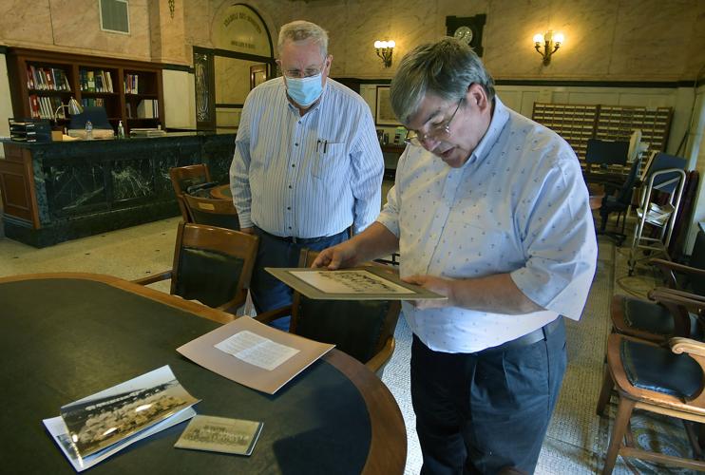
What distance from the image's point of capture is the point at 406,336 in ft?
9.84

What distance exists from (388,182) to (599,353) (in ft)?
22.0

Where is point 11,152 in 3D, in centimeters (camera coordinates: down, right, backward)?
(-84, -335, -448)

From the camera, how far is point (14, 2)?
5.78 m

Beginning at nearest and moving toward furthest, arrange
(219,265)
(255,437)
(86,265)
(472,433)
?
(255,437), (472,433), (219,265), (86,265)

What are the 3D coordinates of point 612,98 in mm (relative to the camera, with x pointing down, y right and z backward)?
(-2341, 4370, -7668)

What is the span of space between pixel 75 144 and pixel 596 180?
6.33 meters

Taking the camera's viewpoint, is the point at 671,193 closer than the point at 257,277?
No

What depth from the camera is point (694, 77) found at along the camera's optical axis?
6934mm

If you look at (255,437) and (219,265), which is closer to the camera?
(255,437)

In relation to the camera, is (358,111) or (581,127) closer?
(358,111)

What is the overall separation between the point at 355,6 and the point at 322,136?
337 inches

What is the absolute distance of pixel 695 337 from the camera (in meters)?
2.13

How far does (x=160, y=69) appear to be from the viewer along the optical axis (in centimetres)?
743

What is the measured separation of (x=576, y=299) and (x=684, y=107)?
26.4 ft

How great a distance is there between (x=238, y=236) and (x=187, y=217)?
1.52 m

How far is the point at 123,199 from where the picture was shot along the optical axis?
17.3 feet

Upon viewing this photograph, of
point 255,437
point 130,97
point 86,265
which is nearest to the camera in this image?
point 255,437

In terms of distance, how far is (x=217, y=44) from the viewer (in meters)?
8.37

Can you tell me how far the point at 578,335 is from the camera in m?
3.11

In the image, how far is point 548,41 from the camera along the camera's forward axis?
7.78 metres

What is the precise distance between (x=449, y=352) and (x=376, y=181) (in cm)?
119

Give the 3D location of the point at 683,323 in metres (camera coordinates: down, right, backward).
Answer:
(0.40, 1.54, -2.12)
